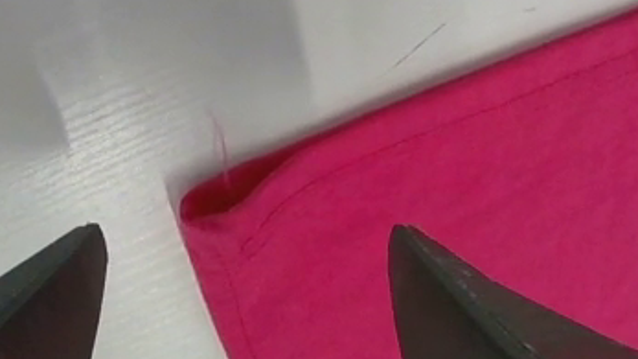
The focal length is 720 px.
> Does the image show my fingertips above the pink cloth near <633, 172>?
No
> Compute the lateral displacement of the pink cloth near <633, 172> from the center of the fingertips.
Right 131 millimeters
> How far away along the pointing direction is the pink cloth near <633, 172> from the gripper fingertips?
70 millimeters
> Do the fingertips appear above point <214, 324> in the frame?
Yes
